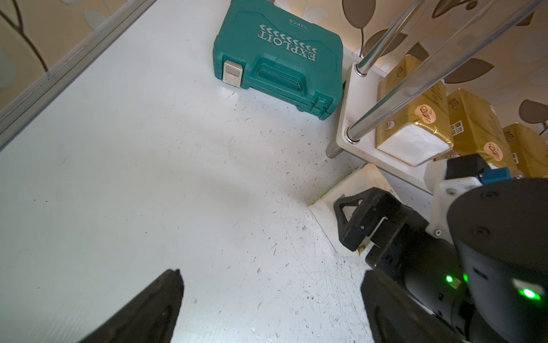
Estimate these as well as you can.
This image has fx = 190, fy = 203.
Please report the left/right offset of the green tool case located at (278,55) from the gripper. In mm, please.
It comes to 10 millimeters to the right.
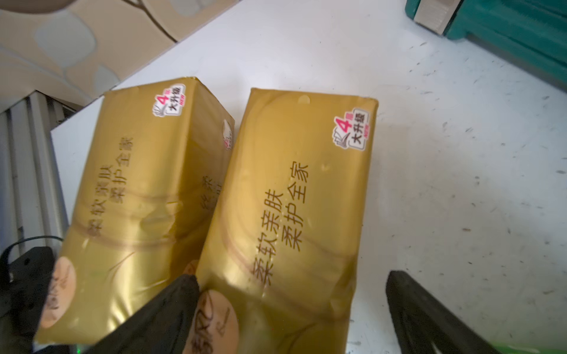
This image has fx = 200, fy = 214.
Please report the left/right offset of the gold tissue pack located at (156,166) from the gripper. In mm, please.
It comes to 80 millimeters to the left.
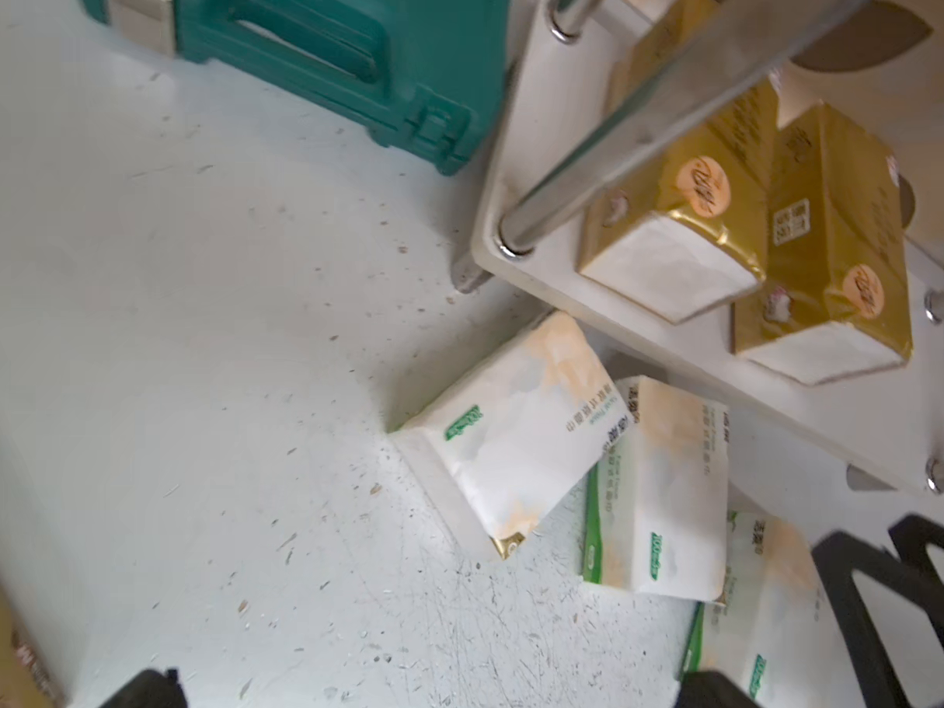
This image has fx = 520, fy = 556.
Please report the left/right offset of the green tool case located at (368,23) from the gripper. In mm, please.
It comes to 37 millimeters to the left.
